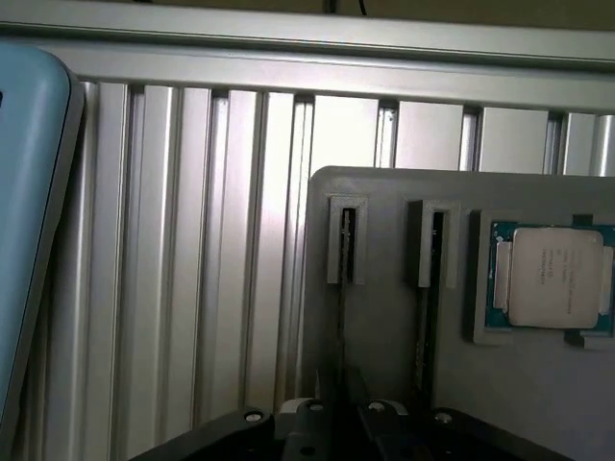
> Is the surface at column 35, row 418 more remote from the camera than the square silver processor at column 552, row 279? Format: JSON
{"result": true}
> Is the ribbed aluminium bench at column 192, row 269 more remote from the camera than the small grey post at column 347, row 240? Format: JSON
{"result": true}
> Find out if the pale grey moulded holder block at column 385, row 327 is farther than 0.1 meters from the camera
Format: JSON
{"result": true}
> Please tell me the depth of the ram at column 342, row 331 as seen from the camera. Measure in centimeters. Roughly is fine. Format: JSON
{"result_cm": 17}
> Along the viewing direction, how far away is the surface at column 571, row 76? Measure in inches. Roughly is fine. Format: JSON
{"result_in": 7}
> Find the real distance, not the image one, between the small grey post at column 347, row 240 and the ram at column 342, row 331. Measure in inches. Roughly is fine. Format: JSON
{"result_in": 2}
